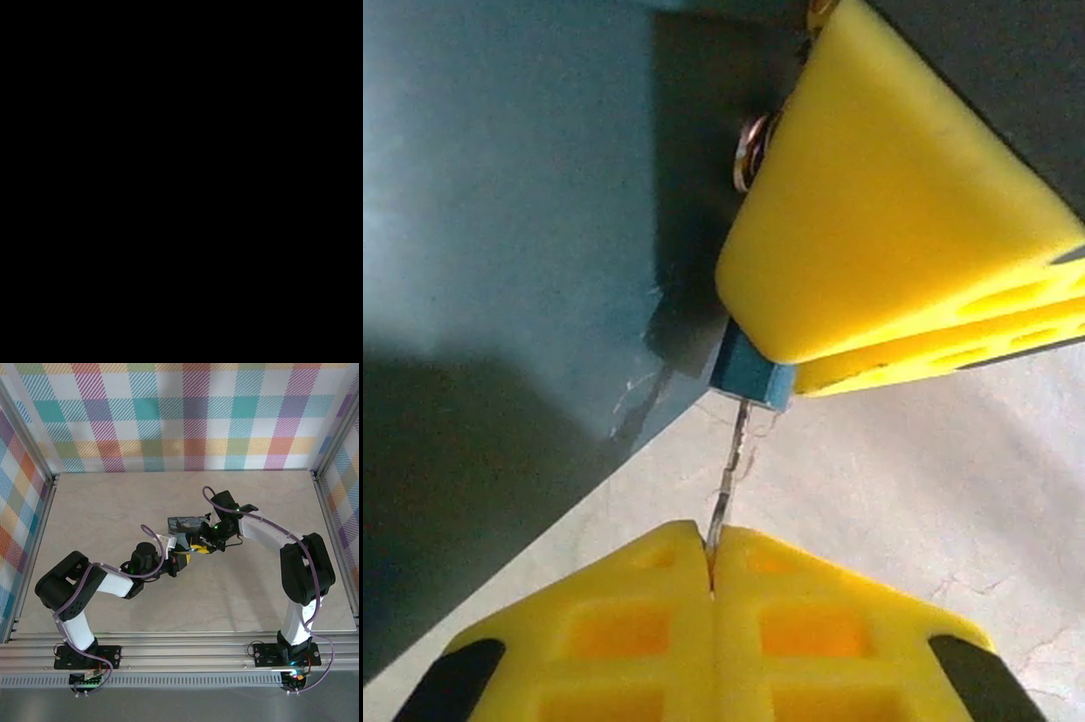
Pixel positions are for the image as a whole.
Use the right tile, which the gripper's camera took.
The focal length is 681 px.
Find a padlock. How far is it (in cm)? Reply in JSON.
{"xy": [754, 379], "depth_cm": 8.6}
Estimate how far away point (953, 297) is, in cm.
6.7
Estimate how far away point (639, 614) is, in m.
0.072
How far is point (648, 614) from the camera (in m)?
0.071
